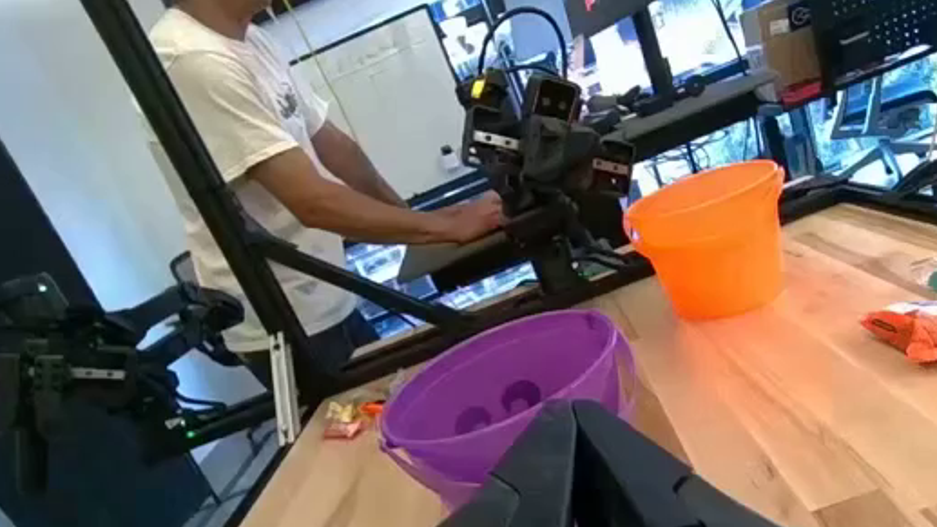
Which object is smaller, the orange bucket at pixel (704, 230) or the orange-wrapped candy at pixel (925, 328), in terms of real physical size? The orange-wrapped candy.
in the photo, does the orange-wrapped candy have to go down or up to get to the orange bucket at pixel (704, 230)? Up.
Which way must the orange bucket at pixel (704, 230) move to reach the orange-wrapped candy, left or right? Right.
